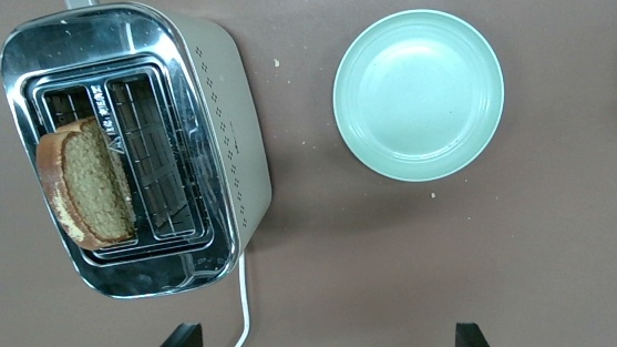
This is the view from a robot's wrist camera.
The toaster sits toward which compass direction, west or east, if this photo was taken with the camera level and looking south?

east

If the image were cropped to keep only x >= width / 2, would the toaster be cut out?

yes

